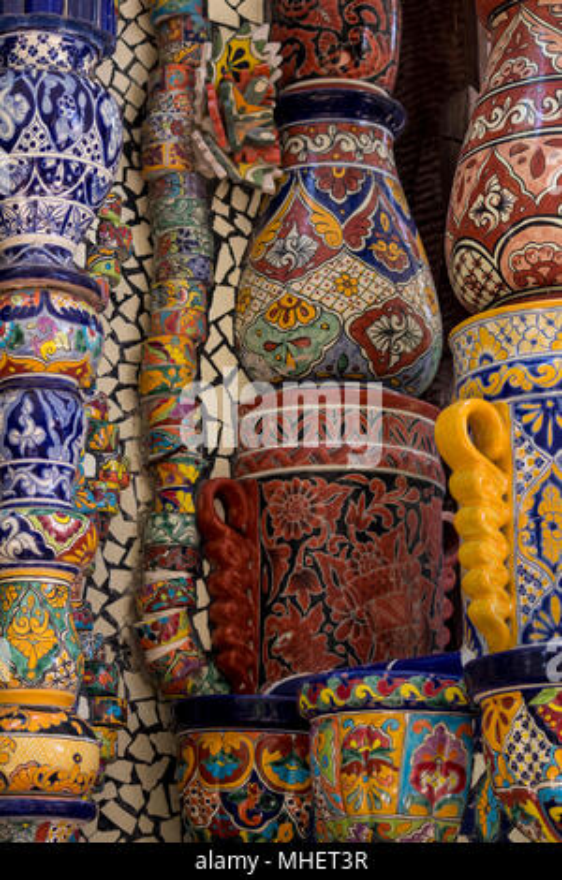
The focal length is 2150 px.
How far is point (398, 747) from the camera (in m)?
2.880
